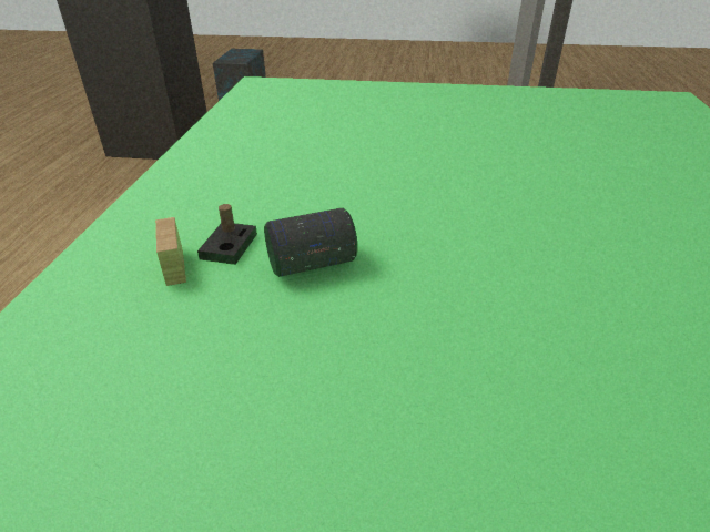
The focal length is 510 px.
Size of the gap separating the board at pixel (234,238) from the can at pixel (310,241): 4 cm
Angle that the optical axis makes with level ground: 36°
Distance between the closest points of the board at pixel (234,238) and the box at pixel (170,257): 2 cm
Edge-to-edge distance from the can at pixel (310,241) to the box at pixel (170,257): 11 cm
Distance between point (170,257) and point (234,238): 11 cm
